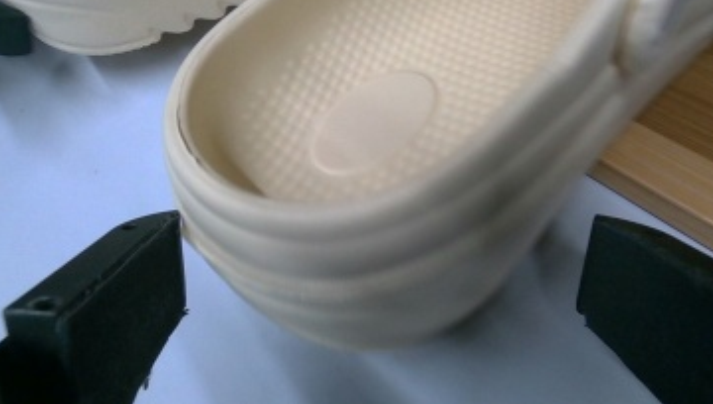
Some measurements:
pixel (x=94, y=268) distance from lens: 64 mm.
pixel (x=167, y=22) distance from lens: 193 mm.
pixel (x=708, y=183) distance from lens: 129 mm.
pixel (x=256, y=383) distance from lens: 125 mm.
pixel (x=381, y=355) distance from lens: 125 mm.
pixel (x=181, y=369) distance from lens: 131 mm.
